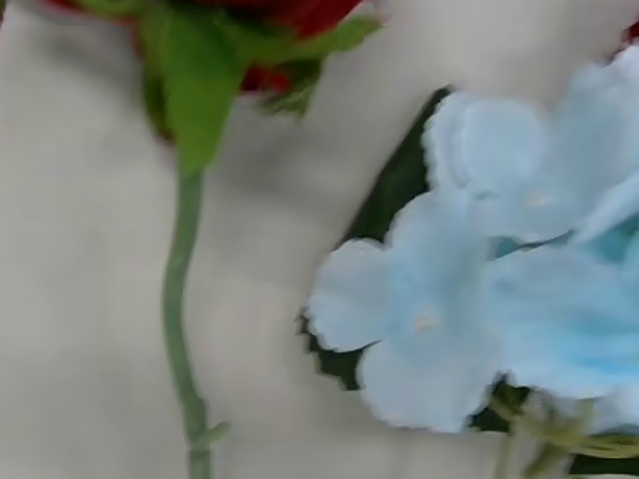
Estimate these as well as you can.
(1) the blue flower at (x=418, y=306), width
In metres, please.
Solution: 0.037 m
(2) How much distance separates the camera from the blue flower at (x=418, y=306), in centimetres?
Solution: 12.9 cm
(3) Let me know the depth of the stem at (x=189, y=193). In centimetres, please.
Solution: 12.7 cm
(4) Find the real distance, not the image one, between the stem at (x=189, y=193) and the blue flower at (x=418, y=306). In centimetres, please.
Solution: 5.2 cm
